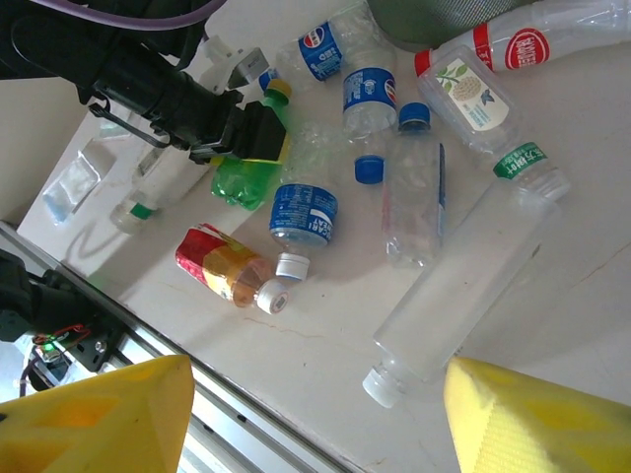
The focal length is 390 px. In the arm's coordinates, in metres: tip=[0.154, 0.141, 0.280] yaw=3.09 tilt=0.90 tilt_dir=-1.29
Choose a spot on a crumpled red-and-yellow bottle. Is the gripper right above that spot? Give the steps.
Crumpled red-and-yellow bottle: at (222, 266)
Going straight down, the gripper lands at: (431, 384)
Error right in the image ≈ -0.191 m
Error up in the image ≈ 0.108 m
Image right, in the arm's axes = (cos(yaw), sin(yaw)) = (cos(3.09), sin(3.09)) = (-0.999, 0.052)
Image up, in the arm's axes = (-sin(yaw), cos(yaw)) = (-0.052, -0.999)
Move = error right · image right + error up · image up = -0.191 · (-0.999, 0.052) + 0.108 · (-0.052, -0.999) = (0.185, -0.118) m
New position = tip + move = (0.154, 0.141) + (0.185, -0.118) = (0.339, 0.023) m
Length of the move = √(0.185² + (-0.118)²) = 0.219 m
Lined up (within 0.02 m)? 0.219 ≥ 0.02, so no
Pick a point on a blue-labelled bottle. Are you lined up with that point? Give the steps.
Blue-labelled bottle: at (304, 211)
Going straight down, the gripper lands at: (431, 384)
Error right in the image ≈ -0.102 m
Error up in the image ≈ 0.154 m
Image right, in the arm's axes = (cos(yaw), sin(yaw)) = (cos(3.09), sin(3.09)) = (-0.999, 0.052)
Image up, in the arm's axes = (-sin(yaw), cos(yaw)) = (-0.052, -0.999)
Move = error right · image right + error up · image up = -0.102 · (-0.999, 0.052) + 0.154 · (-0.052, -0.999) = (0.094, -0.159) m
New position = tip + move = (0.154, 0.141) + (0.094, -0.159) = (0.248, -0.018) m
Length of the move = √(0.094² + (-0.159)²) = 0.185 m
Lined up (within 0.02 m)? 0.185 ≥ 0.02, so no
